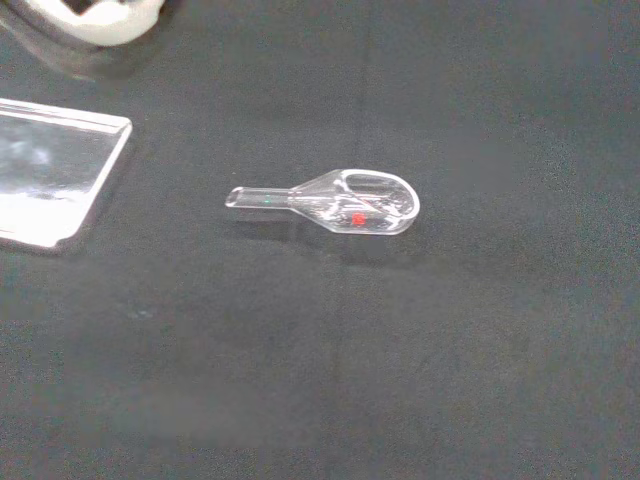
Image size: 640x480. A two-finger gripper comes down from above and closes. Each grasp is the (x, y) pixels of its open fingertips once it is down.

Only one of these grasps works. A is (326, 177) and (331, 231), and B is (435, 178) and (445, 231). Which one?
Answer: A

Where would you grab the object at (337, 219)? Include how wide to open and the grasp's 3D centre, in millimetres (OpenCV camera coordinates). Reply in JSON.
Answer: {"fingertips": [[333, 241], [346, 165]], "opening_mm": 60, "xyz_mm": [10, -23, 354]}

